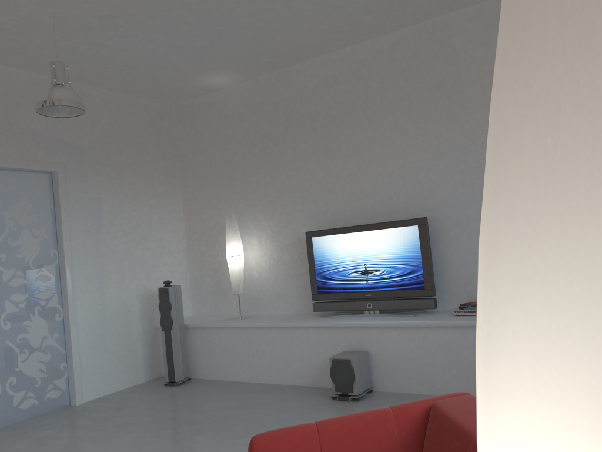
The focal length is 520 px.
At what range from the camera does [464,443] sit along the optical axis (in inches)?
67.2

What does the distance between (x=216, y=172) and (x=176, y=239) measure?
41.3 inches

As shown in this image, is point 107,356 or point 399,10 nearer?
point 399,10

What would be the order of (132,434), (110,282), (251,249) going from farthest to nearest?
(251,249) → (110,282) → (132,434)

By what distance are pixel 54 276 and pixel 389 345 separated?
353cm

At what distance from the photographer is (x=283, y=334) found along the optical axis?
5428mm

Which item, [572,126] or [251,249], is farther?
[251,249]

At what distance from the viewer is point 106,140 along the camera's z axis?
6.13 m

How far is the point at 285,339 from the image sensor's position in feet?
17.8

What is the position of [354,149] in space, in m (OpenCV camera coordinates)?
(0.58, -0.83, 5.61)

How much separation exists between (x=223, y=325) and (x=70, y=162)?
2448mm

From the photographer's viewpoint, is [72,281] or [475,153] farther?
[72,281]

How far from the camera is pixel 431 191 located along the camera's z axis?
5153 millimetres

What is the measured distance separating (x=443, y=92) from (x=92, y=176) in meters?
3.92

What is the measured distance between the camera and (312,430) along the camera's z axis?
2018 millimetres

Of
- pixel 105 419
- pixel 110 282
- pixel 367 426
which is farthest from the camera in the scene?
pixel 110 282

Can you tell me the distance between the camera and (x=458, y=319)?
445cm

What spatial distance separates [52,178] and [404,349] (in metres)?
4.06

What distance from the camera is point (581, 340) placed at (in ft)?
0.86

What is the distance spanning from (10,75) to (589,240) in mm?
6057

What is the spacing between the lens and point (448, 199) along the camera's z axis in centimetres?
506

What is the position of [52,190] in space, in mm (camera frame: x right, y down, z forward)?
(-2668, -381, 5587)

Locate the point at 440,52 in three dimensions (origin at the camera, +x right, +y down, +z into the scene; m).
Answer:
(1.36, -1.69, 5.08)
